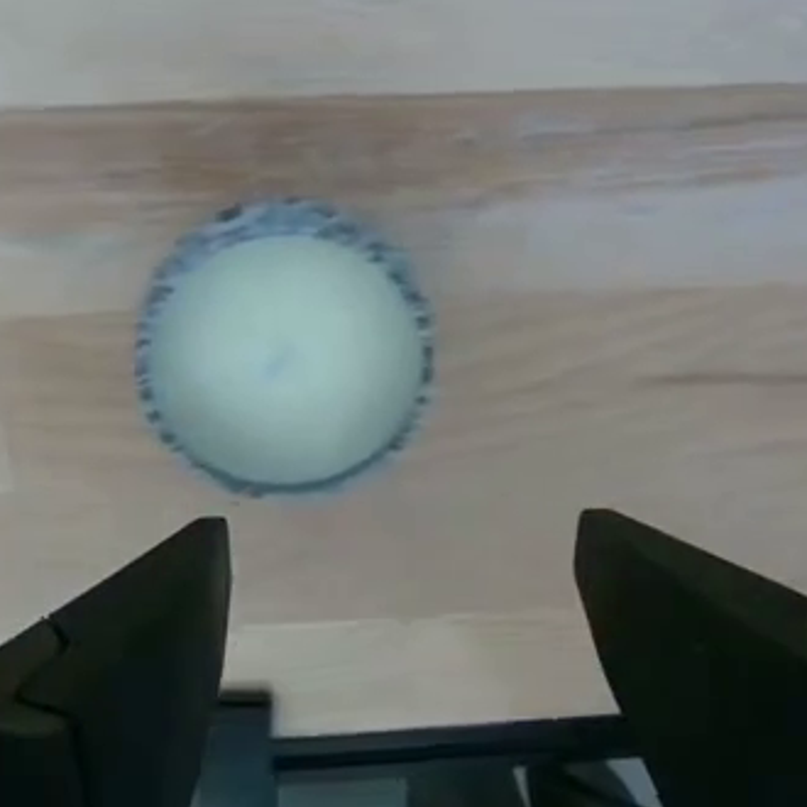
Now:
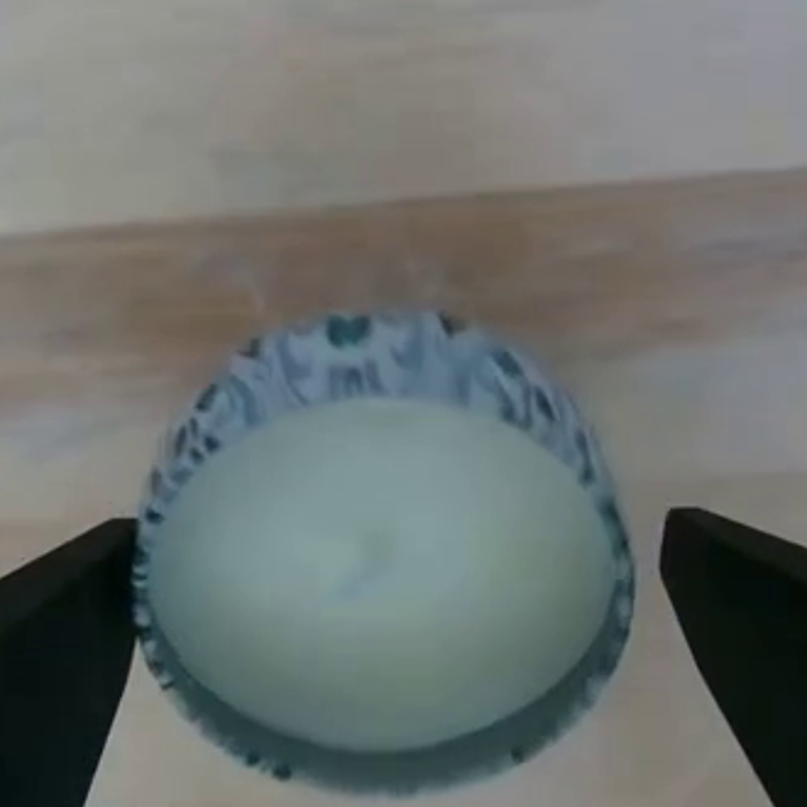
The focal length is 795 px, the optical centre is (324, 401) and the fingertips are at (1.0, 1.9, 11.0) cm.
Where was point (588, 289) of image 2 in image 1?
[458, 162]
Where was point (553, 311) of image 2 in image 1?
[436, 176]
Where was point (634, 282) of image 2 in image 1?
[487, 157]
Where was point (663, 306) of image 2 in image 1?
[504, 174]
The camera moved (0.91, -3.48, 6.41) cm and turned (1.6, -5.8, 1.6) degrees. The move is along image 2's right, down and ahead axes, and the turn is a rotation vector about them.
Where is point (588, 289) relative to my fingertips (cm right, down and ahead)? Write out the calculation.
Same point in image 1: (458, 162)
Lens distortion: small
Without the rotation = (458, 162) rotated by (-1.6, 5.8, -1.6) degrees = (534, 176)
Parallax in y = 176 − 289 = -113 px
Pixels from centre = 176 − 401 = -225 px
Depth = (focal length × move down − pixels from centre × move ahead) ÷ parallax = (795 × (-3.48) − (-225) × 6.41) ÷ (-113) = (-2766.6 − (-1442.25)) ÷ (-113) = -1324.35 ÷ (-113) = 11.7 cm
Right of the camera = (x − centre x) × depth ÷ focal length = (588 − 324) × 11.7 ÷ 795 = 3.9 cm
Down from the camera = (y − centre y) × depth ÷ focal length = (289 − 401) × 11.7 ÷ 795 = -1.6 cm
From the fingertips = (right, down, depth) − fingertips = (3.9, -1.6, 11.7) − (1.0, 1.9, 11.0) = (2.9, -3.5, 0.7) cm
Would closing now pinch that exact spot? no
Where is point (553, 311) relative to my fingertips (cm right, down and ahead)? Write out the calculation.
Same point in image 1: (436, 176)
Lens distortion: small
Without the rotation = (436, 176) rotated by (-1.6, 5.8, -1.6) degrees = (512, 192)
Parallax in y = 192 − 311 = -119 px
Pixels from centre = 192 − 401 = -209 px
Depth = (focal length × move down − pixels from centre × move ahead) ÷ parallax = (795 × (-3.48) − (-209) × 6.41) ÷ (-119) = (-2766.6 − (-1339.69)) ÷ (-119) = -1426.91 ÷ (-119) = 12.0 cm
Right of the camera = (x − centre x) × depth ÷ focal length = (553 − 324) × 12.0 ÷ 795 = 3.5 cm
Down from the camera = (y − centre y) × depth ÷ focal length = (311 − 401) × 12.0 ÷ 795 = -1.4 cm
From the fingertips = (right, down, depth) − fingertips = (3.5, -1.4, 12.0) − (1.0, 1.9, 11.0) = (2.5, -3.3, 1.0) cm
Would closing now pinch that exact spot? no
